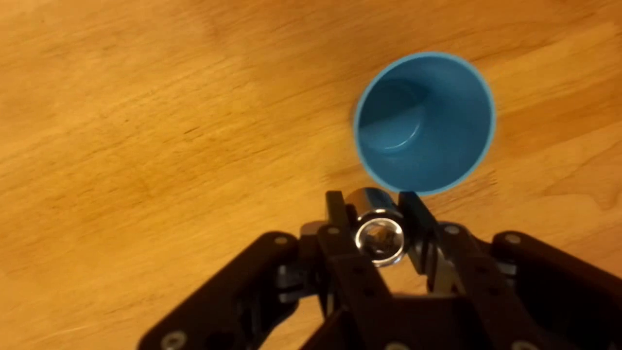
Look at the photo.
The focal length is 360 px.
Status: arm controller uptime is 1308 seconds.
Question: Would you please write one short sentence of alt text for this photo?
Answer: A dark robotic gripper holds a shiny metallic object beside an open cup on a wooden surface.

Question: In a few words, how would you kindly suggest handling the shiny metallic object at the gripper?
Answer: Grip it firmly but gently.

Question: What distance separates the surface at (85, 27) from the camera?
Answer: 9.8 in

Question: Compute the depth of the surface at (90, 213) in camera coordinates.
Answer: 11.1 in

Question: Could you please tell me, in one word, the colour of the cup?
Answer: Blue

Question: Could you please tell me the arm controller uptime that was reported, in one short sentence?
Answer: The reported arm controller uptime is 1308 seconds.

